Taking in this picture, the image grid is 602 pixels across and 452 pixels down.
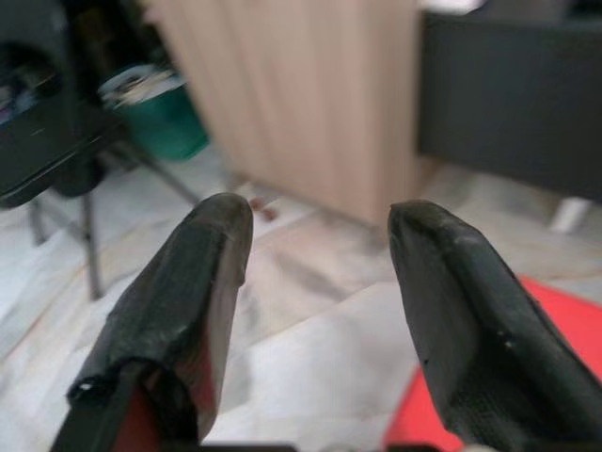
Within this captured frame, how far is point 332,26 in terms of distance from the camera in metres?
0.63

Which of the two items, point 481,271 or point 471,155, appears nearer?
point 481,271

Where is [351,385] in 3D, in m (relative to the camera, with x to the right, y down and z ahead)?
(0.122, 0.375, 0.868)

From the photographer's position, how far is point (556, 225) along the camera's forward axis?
98.1 cm

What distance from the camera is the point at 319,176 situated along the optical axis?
0.99 m

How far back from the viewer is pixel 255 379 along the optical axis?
920 millimetres

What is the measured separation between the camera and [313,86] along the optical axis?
77.2 centimetres

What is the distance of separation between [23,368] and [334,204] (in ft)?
3.31

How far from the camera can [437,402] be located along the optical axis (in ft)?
0.25

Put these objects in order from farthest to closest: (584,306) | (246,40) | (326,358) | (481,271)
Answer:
(326,358) → (246,40) → (584,306) → (481,271)

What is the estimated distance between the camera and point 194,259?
0.07 m

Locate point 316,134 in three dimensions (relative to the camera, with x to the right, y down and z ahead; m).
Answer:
(0.042, -0.202, 0.876)

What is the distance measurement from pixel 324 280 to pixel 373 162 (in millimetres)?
373

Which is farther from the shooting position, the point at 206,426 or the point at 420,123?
the point at 420,123

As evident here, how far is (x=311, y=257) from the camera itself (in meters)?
1.10

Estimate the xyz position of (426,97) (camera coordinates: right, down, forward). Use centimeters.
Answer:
(28.6, -27.7, 84.2)

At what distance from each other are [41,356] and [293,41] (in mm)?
1108

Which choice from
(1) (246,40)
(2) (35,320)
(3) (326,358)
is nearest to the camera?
(1) (246,40)

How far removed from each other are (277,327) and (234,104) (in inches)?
23.14

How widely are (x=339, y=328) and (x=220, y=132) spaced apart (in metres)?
0.66

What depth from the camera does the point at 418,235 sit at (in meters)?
0.08

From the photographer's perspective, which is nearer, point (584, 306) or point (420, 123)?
point (584, 306)

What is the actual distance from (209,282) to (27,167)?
116.3cm
